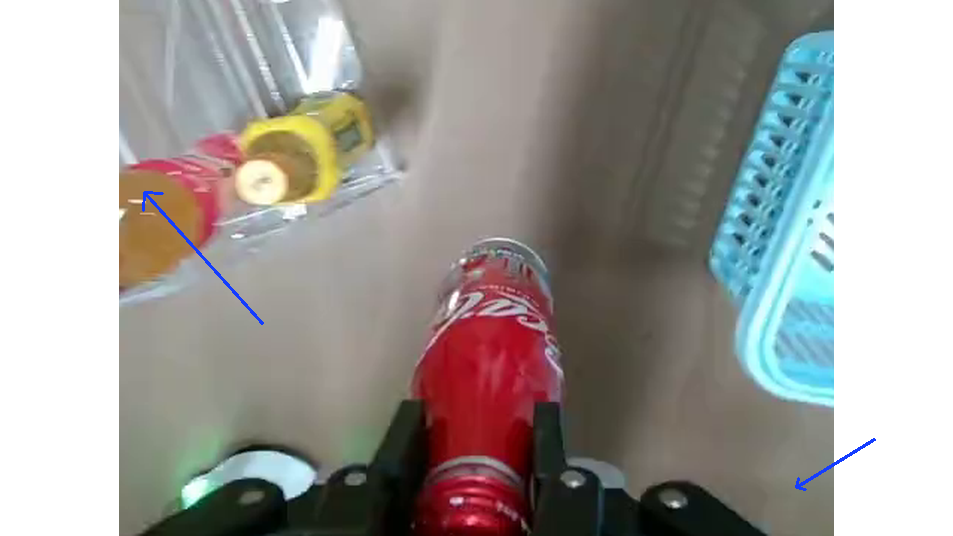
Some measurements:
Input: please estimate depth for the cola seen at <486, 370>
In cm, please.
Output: 15.4
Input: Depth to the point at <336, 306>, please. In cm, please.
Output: 63.1
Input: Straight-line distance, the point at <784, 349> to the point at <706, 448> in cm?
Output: 24.1
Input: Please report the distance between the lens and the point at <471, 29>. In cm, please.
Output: 52.0
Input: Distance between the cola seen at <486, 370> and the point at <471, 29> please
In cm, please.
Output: 44.1
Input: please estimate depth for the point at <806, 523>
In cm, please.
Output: 75.9
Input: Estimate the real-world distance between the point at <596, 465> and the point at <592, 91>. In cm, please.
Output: 44.8
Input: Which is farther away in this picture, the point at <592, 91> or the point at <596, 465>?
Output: point at <596, 465>
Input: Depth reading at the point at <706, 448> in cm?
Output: 70.7
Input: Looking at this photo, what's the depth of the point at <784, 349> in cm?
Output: 51.8
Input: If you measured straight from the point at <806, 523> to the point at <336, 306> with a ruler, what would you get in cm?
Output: 67.8
